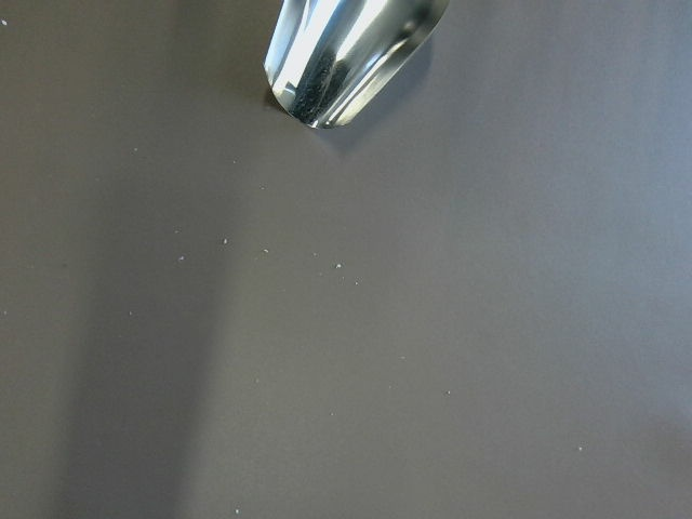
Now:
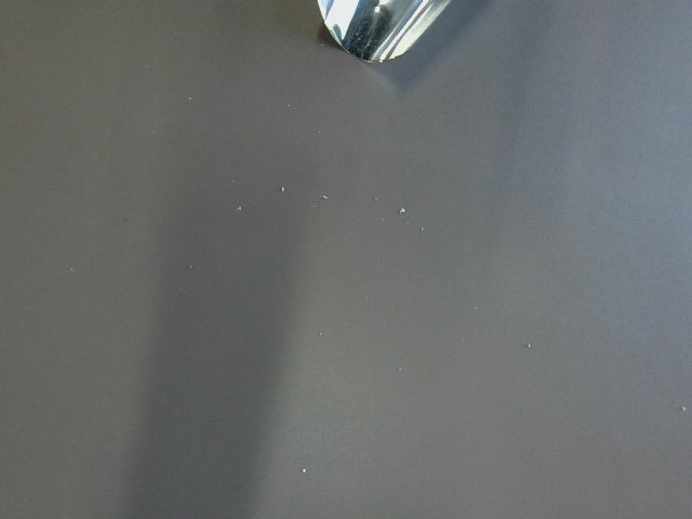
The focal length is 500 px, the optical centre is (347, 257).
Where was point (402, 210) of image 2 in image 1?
[339, 265]
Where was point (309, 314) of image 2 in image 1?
[247, 361]
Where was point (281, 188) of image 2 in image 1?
[224, 240]
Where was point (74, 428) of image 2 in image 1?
[0, 474]
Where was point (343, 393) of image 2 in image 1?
[277, 436]
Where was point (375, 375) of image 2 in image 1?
[308, 420]
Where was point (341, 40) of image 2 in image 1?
[287, 104]
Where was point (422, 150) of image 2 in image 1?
[358, 211]
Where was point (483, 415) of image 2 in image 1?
[407, 456]
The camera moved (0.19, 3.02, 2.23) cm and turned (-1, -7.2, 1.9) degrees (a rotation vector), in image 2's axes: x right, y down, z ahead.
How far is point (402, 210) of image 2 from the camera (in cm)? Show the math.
In image 1: (339, 265)
Lens distortion: small
With the camera's turn undone = (339, 265) rotated by (1, 7.2, -1.9) degrees = (402, 255)
Disparity in y = 255 - 210 = 45 px
Pixels from centre = 255 - 257 = -2 px
Depth = (focal length × move down - pixels from centre × move ahead) / disparity = (500 × 3.02 - (-2) × 2.23) / 45 = (1510 - (-4.46)) / 45 = 1514.46 / 45 = 33.7 cm
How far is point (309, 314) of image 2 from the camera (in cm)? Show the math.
In image 1: (247, 361)
Lens distortion: small
With the camera's turn undone = (247, 361) rotated by (1, 7.2, -1.9) degrees = (315, 352)
Disparity in y = 352 - 314 = 38 px
Pixels from centre = 352 - 257 = 95 px
Depth = (focal length × move down - pixels from centre × move ahead) / disparity = (500 × 3.02 - 95 × 2.23) / 38 = (1510 - 211.85) / 38 = 1298.15 / 38 = 34.2 cm
